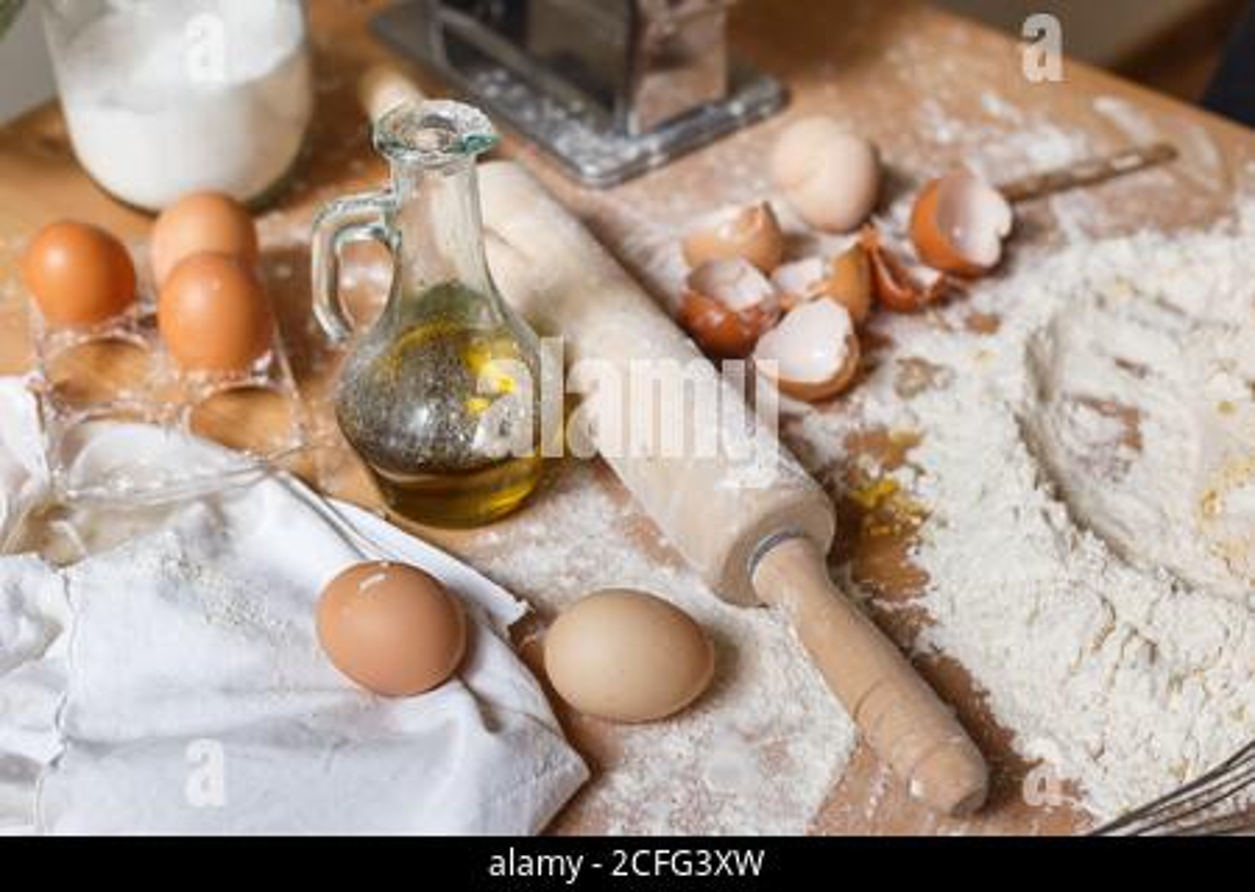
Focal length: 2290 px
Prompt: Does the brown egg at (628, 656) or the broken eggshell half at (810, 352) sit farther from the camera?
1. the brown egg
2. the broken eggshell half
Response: 2.

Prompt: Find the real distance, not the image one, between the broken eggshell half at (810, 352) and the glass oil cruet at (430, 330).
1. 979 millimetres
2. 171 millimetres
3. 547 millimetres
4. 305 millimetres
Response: 2.

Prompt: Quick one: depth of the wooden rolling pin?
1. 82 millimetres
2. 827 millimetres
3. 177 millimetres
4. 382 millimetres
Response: 2.

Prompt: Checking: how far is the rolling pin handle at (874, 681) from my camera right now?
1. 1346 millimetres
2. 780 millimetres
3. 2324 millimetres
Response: 2.

